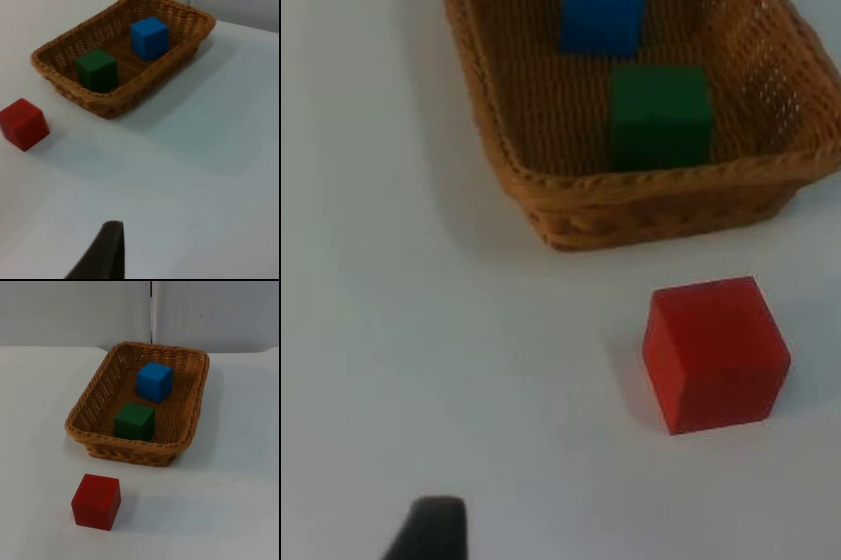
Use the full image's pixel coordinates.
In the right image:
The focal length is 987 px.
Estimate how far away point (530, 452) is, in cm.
45.4
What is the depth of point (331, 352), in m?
0.49
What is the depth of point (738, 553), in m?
0.42
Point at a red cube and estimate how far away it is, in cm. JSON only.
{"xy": [715, 354], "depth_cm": 43.2}
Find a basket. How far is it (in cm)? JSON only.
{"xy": [683, 194], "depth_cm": 48.3}
